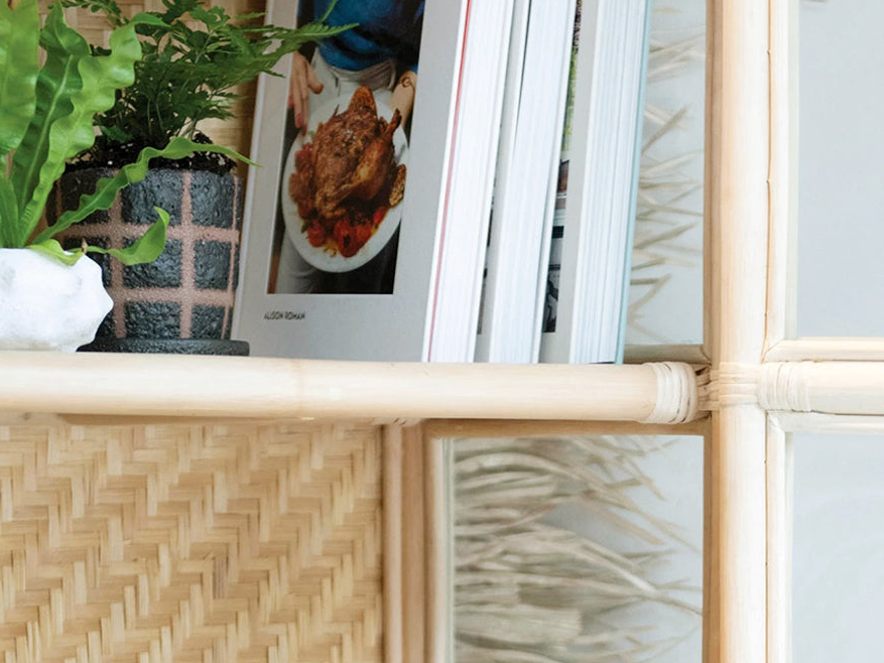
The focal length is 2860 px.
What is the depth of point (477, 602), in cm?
195.4
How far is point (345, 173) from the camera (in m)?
1.769
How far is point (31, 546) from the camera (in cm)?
188.8
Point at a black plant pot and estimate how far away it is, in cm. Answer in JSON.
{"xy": [178, 271], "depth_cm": 166.8}
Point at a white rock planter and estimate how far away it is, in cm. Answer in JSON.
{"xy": [6, 300], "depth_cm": 157.0}
